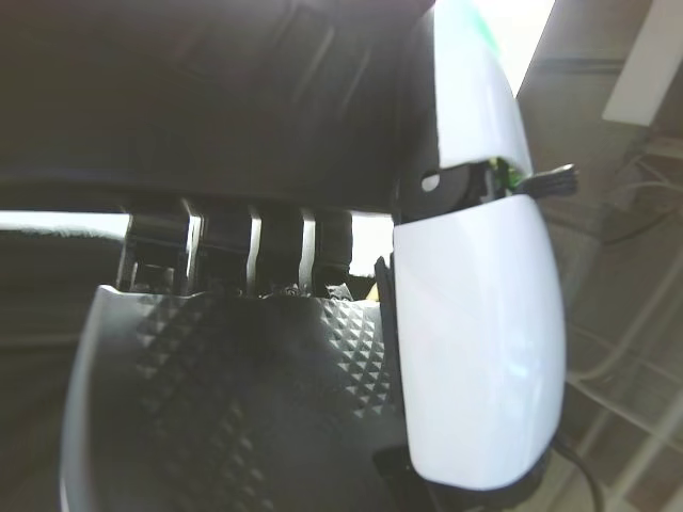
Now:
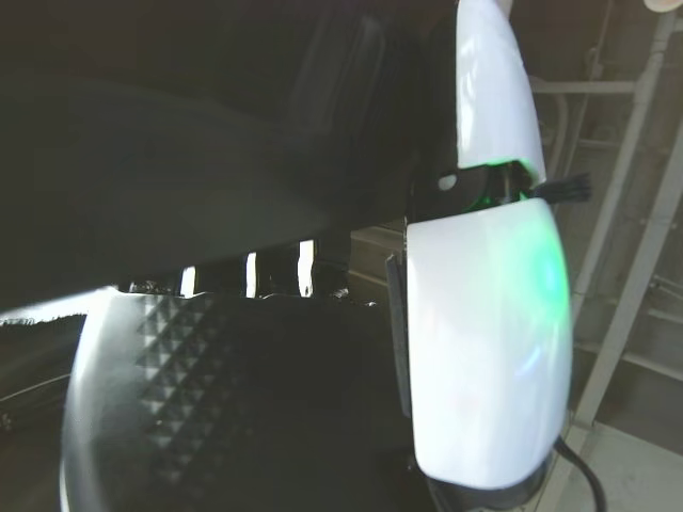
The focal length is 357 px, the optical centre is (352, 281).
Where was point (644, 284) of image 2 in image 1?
out of view
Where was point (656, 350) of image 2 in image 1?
out of view
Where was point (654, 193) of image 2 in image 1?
out of view
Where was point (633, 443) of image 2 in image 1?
out of view
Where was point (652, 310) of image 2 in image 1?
out of view
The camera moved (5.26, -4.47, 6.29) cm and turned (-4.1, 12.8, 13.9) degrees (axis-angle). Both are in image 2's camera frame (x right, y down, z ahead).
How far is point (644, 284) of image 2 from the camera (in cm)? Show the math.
Same point in image 1: out of view, so can't triangulate
Depth by eye ≈ 184.1 cm
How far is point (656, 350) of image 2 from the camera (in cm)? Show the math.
Same point in image 1: out of view, so can't triangulate
Depth by eye ≈ 201.5 cm
